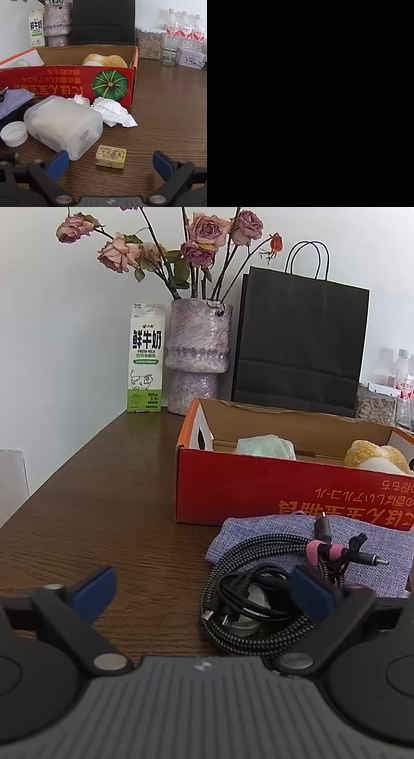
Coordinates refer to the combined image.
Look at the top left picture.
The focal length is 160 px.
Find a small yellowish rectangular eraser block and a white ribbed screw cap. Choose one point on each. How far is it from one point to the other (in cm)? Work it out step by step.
Small yellowish rectangular eraser block: at (111, 156), depth ≈ 16.6 cm
White ribbed screw cap: at (14, 134), depth ≈ 18.6 cm
Difference across the image ≈ 13.2 cm
Depth difference = 18.6 - 16.6 = 2.0 cm
Distance = sqrt(difference across the image^2 + depth difference^2) = sqrt(13.2^2 + 2.0^2) = 13.4 cm
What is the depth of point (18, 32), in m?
0.697
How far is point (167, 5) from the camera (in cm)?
54.2
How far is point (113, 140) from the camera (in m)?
0.206
